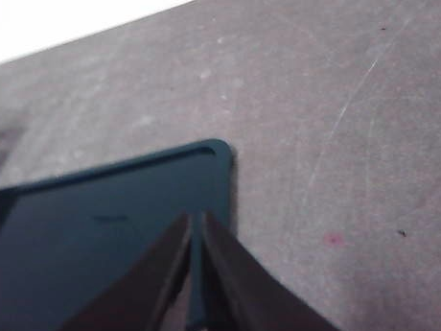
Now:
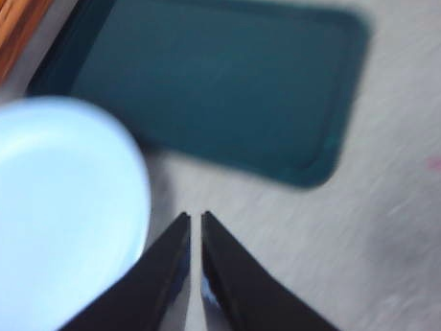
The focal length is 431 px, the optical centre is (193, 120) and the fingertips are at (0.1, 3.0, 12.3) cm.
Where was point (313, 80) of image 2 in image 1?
[189, 206]
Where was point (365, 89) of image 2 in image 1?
[240, 201]
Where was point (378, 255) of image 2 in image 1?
out of view
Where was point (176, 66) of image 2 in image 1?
[49, 243]
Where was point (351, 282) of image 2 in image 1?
out of view
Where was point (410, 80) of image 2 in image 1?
[279, 178]
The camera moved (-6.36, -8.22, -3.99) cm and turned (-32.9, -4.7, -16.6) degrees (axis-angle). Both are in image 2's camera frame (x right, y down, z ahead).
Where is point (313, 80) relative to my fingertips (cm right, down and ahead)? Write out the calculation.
Same point in image 1: (189, 206)
Lens distortion: small
Without the rotation = (189, 206) rotated by (32.9, 4.7, 16.6) degrees = (238, -47)
Disparity in y = -47 - 80 = -127 px
Pixels from centre = -47 - 120 = -167 px
Depth = (focal length * move down - pixels from centre * move ahead) / disparity = (431 * (-8.22) - (-167) * (-3.99)) / (-127) = (-3542.82 - 666.33) / (-127) = -4209.15 / (-127) = 33.1 cm
Right of the camera = (x - centre x) * depth / focal length = (313 - 193) * 33.1 / 431 = 9.2 cm
Down from the camera = (y - centre y) * depth / focal length = (80 - 120) * 33.1 / 431 = -3.1 cm
Offset = (right, down, depth) - fingertips = (9.2, -3.1, 33.1) - (0.1, 3.0, 12.3) = (9.1, -6.1, 20.8) cm
Is that point where the fingertips would close? no
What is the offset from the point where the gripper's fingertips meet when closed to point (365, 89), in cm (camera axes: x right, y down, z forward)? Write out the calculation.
Same point in image 1: (240, 201)
Lens distortion: small
Without the rotation = (240, 201) rotated by (32.9, 4.7, 16.6) degrees = (291, -36)
Disparity in y = -36 - 89 = -125 px
Pixels from centre = -36 - 120 = -156 px
Depth = (focal length * move down - pixels from centre * move ahead) / disparity = (431 * (-8.22) - (-156) * (-3.99)) / (-125) = (-3542.82 - 622.44) / (-125) = -4165.26 / (-125) = 33.3 cm
Right of the camera = (x - centre x) * depth / focal length = (365 - 193) * 33.3 / 431 = 13.3 cm
Down from the camera = (y - centre y) * depth / focal length = (89 - 120) * 33.3 / 431 = -2.4 cm
Offset = (right, down, depth) - fingertips = (13.3, -2.4, 33.3) - (0.1, 3.0, 12.3) = (13.2, -5.4, 21.0) cm
Is that point where the fingertips would close? no
